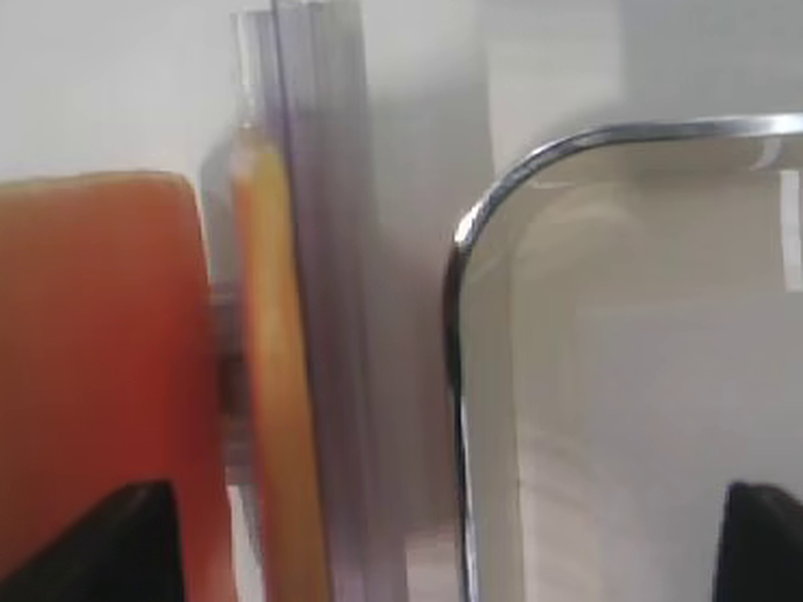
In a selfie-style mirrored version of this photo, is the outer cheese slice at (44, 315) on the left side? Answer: no
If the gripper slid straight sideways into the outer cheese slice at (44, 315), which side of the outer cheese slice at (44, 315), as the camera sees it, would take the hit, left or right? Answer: right
